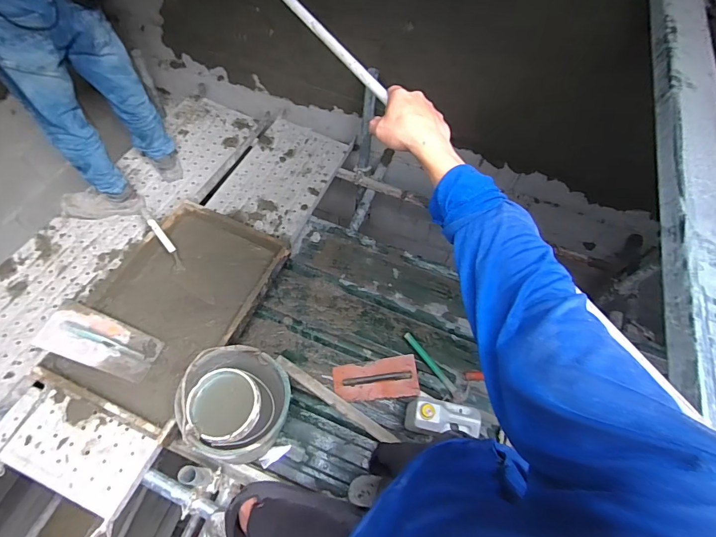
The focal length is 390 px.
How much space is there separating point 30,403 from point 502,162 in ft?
7.098

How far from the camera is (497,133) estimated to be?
188.8 cm

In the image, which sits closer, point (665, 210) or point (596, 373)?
point (596, 373)

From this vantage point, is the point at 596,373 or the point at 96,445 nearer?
the point at 596,373

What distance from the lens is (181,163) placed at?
179.8cm

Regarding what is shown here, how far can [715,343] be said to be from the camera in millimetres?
472

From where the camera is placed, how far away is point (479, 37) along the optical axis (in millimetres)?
1584

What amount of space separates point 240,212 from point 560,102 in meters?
1.449

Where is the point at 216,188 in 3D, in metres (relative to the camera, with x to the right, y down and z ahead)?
(-0.646, -0.368, 1.798)

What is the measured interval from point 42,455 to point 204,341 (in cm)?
56.0

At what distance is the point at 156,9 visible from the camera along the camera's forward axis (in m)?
1.972

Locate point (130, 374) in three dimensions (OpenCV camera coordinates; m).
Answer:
(-0.750, 0.349, 1.295)

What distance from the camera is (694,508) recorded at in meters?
0.189

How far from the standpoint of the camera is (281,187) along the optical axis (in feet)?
5.920

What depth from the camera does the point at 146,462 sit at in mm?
1225

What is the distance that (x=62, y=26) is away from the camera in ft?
3.661

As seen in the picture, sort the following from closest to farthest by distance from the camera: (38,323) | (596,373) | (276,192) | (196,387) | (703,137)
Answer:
(596,373), (703,137), (196,387), (38,323), (276,192)

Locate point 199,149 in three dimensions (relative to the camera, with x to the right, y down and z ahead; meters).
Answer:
(-0.756, -0.567, 1.873)

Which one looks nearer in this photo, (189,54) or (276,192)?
(276,192)

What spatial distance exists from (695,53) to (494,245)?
2.673 feet

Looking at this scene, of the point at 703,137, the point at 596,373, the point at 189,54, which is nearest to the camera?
the point at 596,373

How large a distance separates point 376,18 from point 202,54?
113.7 cm

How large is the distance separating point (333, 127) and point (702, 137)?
1741 mm
